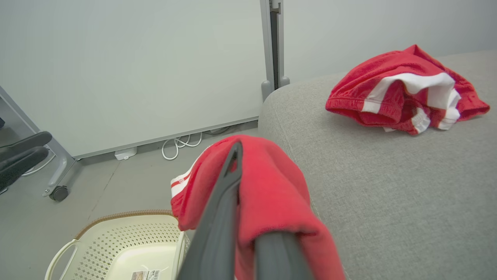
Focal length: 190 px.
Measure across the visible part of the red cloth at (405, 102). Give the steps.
Physical size ≈ 11.8 cm
Edge pixels: (391, 51), (415, 134)
Apparent size = √((415 - 391)² + (134 - 51)²) = 86 px
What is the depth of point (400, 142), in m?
0.259
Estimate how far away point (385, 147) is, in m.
0.258
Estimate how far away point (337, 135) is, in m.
0.300
